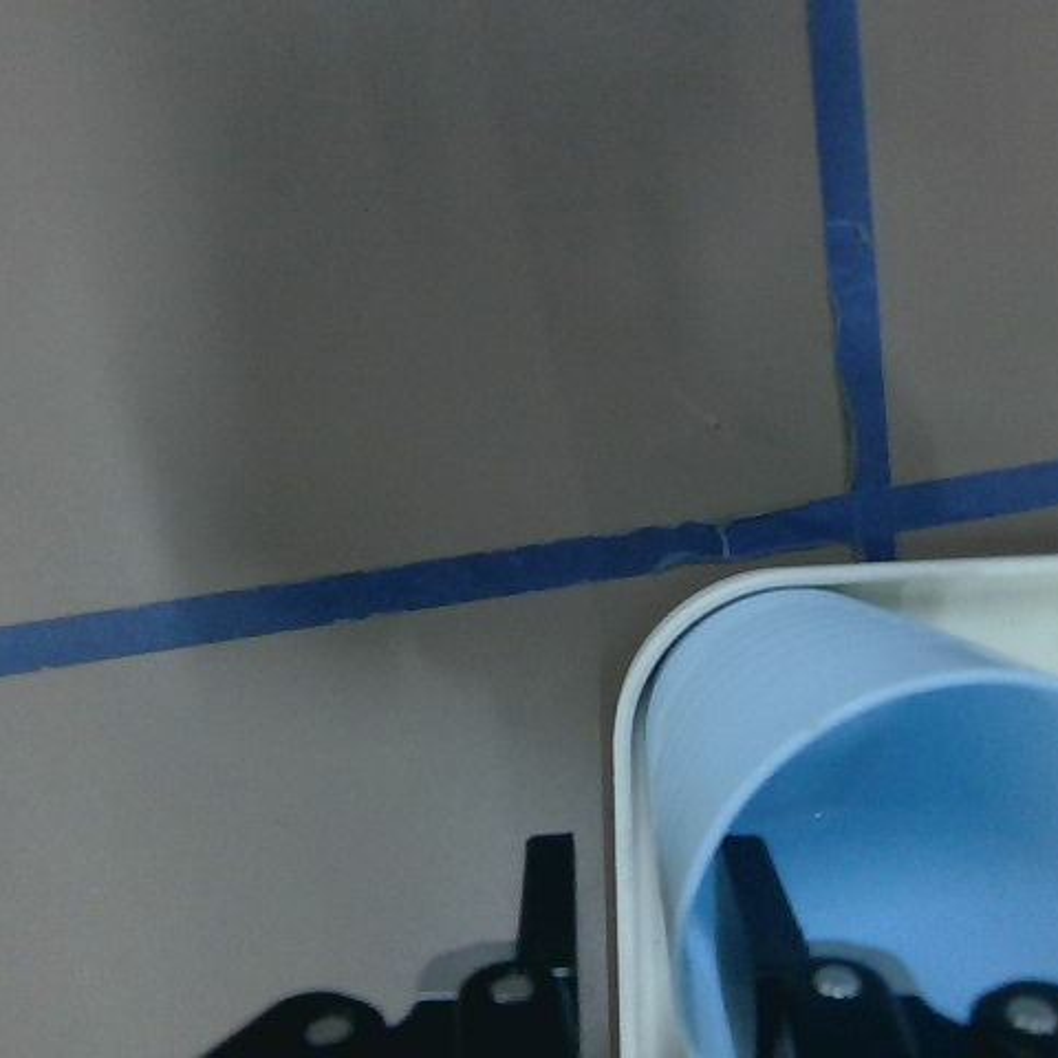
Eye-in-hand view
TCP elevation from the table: 5 centimeters
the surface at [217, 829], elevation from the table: 0 centimeters
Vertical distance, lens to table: 20 centimeters
